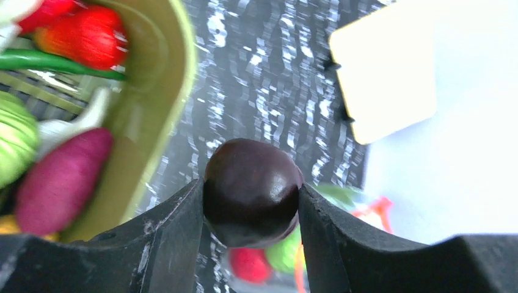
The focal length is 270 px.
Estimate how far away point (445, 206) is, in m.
0.681
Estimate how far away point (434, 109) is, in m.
0.692
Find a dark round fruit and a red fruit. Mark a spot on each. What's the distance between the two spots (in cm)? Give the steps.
Dark round fruit: at (254, 179), depth ~ 13.1 cm
Red fruit: at (252, 270), depth ~ 36.7 cm
Offset across the image ~ 15.4 cm
Depth offset = 36.7 - 13.1 = 23.6 cm
Distance = sqrt(offset across the image**2 + depth offset**2) = sqrt(15.4**2 + 23.6**2) = 28.2 cm
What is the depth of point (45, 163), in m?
0.222
